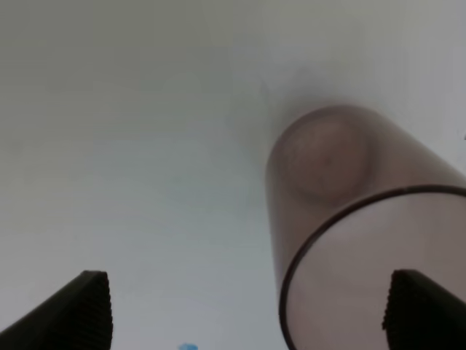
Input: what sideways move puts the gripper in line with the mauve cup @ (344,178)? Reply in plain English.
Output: I need to move sideways to line up with the mauve cup @ (344,178), and the move is 4.4 cm to the right.
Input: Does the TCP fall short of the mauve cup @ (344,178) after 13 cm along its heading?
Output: No.
